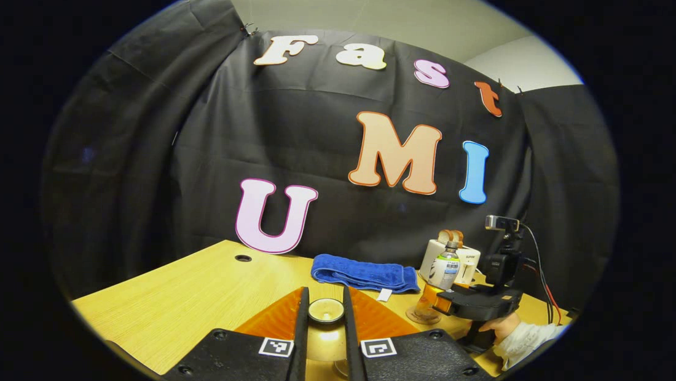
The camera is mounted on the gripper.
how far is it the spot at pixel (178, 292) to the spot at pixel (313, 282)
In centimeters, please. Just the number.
36.0
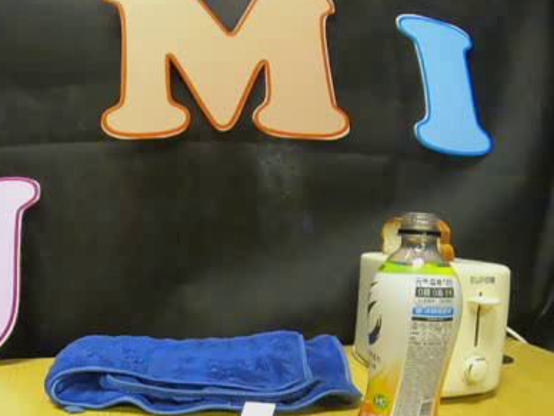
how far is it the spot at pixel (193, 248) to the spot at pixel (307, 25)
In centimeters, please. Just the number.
43.7
